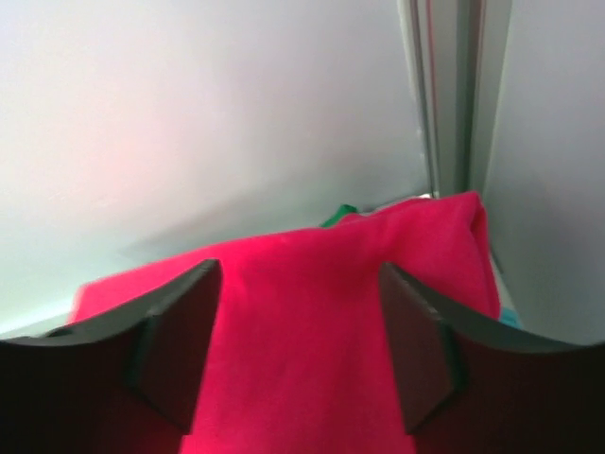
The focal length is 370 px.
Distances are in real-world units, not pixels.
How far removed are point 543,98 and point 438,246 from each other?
0.066m

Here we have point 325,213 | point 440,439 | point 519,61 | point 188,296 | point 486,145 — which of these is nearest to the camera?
point 440,439

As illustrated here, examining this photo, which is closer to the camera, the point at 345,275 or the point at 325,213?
the point at 345,275

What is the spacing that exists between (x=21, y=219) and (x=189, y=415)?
0.619 ft

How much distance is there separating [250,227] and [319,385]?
14.5 cm

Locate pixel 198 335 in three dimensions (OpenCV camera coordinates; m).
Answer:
(-0.034, 0.035, 0.120)

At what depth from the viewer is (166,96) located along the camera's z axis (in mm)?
169

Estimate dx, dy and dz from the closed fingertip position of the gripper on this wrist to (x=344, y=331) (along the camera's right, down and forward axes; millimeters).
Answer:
(20, 27, 9)

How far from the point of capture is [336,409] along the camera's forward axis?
0.145m

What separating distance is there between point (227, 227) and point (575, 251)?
20.5 centimetres

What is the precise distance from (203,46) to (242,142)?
0.058 meters

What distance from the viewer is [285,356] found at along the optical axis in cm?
16.2

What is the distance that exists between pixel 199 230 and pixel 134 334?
7.72 inches

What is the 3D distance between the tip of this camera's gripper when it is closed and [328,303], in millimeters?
27

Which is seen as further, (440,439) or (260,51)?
(260,51)

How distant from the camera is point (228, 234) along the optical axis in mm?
276

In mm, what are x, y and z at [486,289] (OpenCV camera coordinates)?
(72, 25, 145)

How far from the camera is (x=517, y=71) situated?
14.0 centimetres

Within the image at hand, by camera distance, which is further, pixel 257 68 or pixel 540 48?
pixel 257 68

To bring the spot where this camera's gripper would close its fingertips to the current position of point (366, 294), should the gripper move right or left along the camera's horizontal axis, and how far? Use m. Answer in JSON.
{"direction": "right", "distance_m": 0.030}

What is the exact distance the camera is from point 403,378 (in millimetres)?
113

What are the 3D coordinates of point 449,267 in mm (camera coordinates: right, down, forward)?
(59, 16, 149)

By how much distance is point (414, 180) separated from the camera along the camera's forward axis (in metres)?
0.258

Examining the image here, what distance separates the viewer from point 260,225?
0.275 metres

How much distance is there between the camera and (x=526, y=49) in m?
0.130

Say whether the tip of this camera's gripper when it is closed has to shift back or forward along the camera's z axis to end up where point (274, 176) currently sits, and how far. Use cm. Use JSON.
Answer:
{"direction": "forward", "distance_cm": 8.1}

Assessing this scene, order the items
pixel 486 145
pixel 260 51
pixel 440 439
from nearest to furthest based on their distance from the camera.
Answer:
1. pixel 440 439
2. pixel 260 51
3. pixel 486 145
